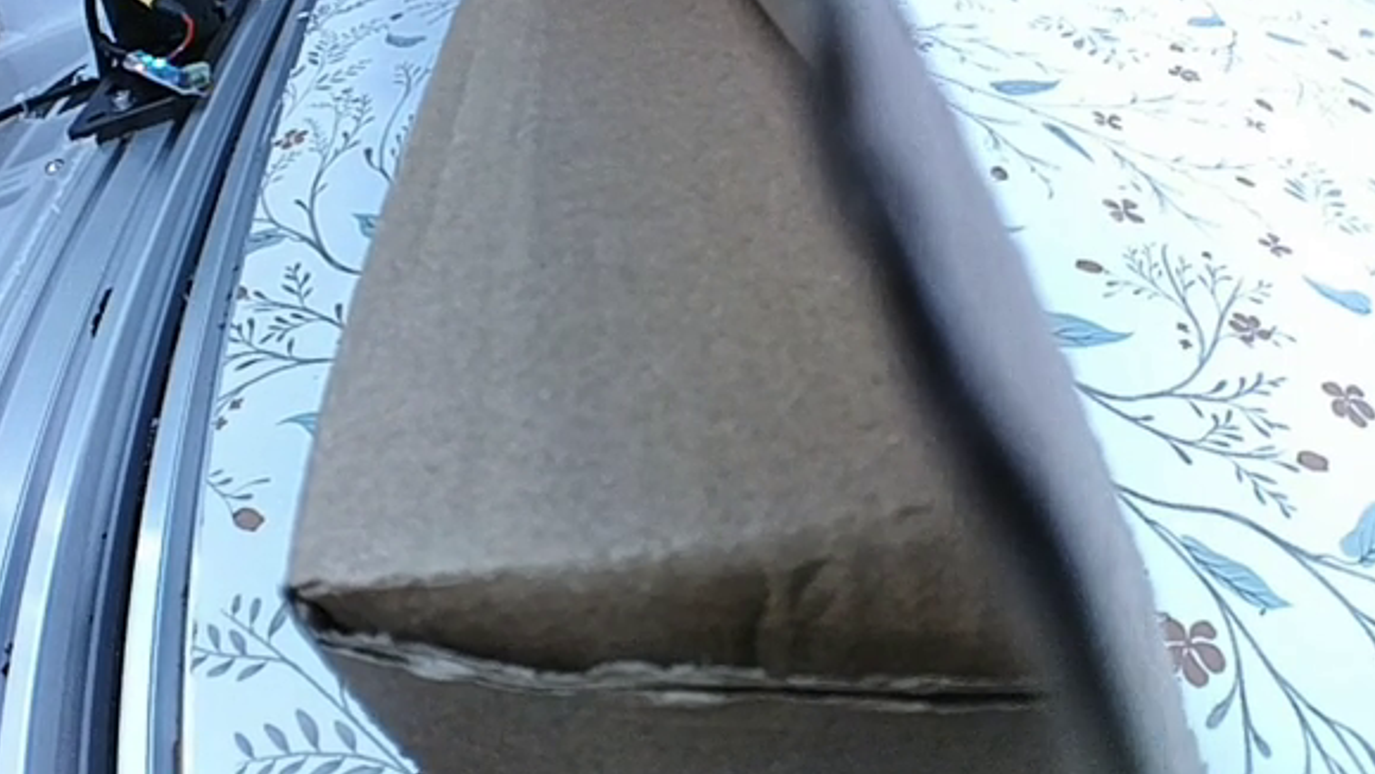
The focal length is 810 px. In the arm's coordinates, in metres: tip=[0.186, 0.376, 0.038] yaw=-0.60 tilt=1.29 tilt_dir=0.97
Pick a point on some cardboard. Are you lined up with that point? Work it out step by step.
Cardboard: pixel (642, 561)
Where the gripper would land, going straight down: (720, 725)
Offset right in the picture ≈ -0.003 m
Offset up in the picture ≈ -0.012 m (measured parallel to the ground, though from here the point appears above the landing spot)
Picture right, in the arm's axes = (cos(yaw), sin(yaw)) = (cos(-0.60), sin(-0.60)) = (0.825, -0.565)
Picture up, in the arm's axes = (-sin(yaw), cos(yaw)) = (0.565, 0.825)
Move = offset right · picture right + offset up · picture up = -0.003 · (0.825, -0.565) + (-0.012) · (0.565, 0.825) = (-0.009, -0.008) m
New position = tip + move = (0.186, 0.376) + (-0.009, -0.008) = (0.177, 0.368) m
Distance to move = √((-0.009)² + (-0.008)²) = 0.012 m
Lined up (within 0.02 m)? 0.012 < 0.02, so yes
